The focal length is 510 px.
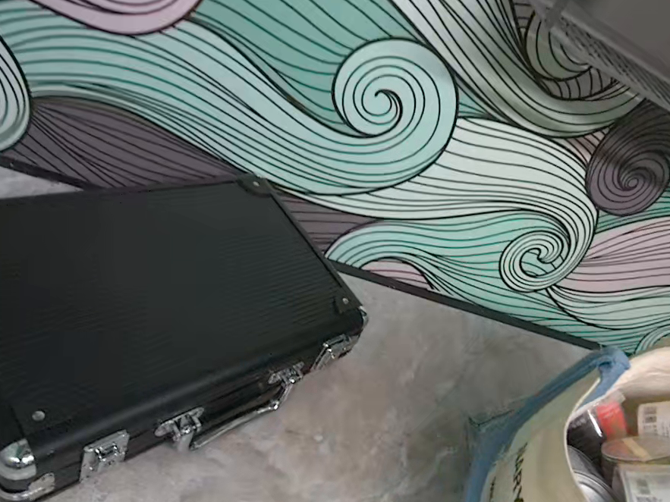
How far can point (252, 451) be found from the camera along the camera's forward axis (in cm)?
41.5

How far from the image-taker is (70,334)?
1.204 feet

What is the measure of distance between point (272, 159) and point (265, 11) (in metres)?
0.142

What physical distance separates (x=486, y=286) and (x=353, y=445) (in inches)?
13.08

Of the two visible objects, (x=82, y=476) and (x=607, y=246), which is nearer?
(x=82, y=476)

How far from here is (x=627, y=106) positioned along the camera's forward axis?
0.535 meters

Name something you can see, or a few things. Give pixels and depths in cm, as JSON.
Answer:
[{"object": "flat black hard case", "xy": [118, 312], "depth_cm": 39.3}]

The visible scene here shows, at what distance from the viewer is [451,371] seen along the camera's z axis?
0.561 meters

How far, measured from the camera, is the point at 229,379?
15.37 inches

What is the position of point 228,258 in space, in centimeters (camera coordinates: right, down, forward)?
(-9.1, 0.9, 46.7)

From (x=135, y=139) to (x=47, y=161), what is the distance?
92mm

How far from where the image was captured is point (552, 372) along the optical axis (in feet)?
2.071

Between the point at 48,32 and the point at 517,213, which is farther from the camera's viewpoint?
the point at 517,213

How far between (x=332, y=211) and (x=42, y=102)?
29.5 centimetres

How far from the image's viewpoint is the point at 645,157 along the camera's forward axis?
574 mm

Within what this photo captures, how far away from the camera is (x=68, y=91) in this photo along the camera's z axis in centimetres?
52.7

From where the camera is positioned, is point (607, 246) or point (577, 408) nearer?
point (577, 408)

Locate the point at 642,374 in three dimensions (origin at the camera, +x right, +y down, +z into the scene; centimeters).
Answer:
(22.7, 8.5, 34.4)
